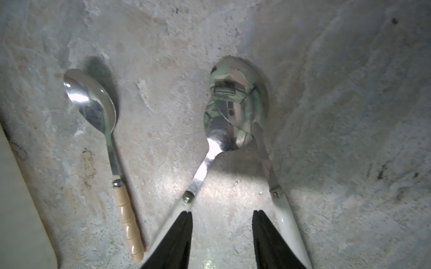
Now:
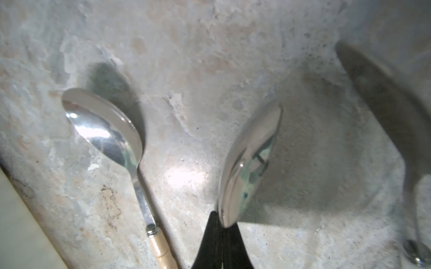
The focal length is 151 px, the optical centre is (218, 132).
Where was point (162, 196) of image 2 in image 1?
[128, 157]
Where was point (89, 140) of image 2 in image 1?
[77, 108]
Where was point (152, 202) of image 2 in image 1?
[120, 162]
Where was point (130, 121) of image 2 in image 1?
[109, 96]
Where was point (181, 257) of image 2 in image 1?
[139, 212]
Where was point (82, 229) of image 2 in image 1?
[62, 188]
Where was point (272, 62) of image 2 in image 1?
[201, 63]
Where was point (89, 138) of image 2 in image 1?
[77, 106]
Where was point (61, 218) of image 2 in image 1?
[46, 178]
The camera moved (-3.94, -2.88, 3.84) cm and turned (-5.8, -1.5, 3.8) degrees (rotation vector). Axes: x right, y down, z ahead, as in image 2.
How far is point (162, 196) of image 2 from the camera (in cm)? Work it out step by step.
In image 1: (128, 157)
Lens distortion: small, but non-square pixels can throw off triangulation
Depth ≈ 10.4 cm
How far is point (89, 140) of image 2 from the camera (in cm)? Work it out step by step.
In image 1: (77, 108)
Lens distortion: small
Without the rotation = (77, 108) rotated by (5.8, 1.5, -3.8) degrees = (80, 102)
Disparity in y = 102 − 140 = -38 px
Pixels from centre = 102 − 132 = -30 px
Depth = (focal length × move down − pixels from centre × move ahead) ÷ disparity = (151 × (-2.88) − (-30) × 3.84) ÷ (-38) = (-434.88 − (-115.2)) ÷ (-38) = -319.68 ÷ (-38) = 8.4 cm
